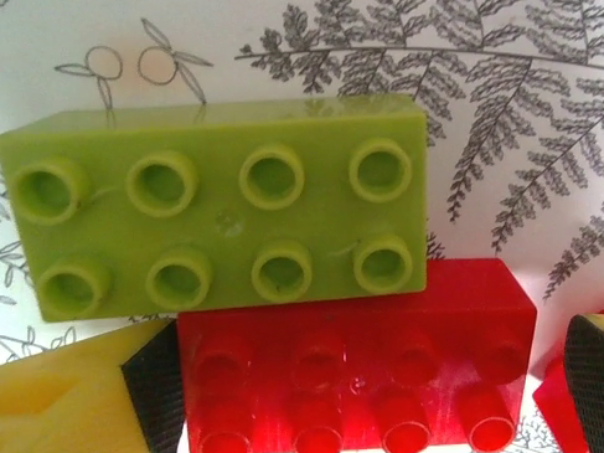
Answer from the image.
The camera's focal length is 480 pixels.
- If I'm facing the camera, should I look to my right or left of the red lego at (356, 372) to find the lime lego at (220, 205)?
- right
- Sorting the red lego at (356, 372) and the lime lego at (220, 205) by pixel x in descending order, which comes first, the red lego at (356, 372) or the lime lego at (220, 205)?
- the red lego
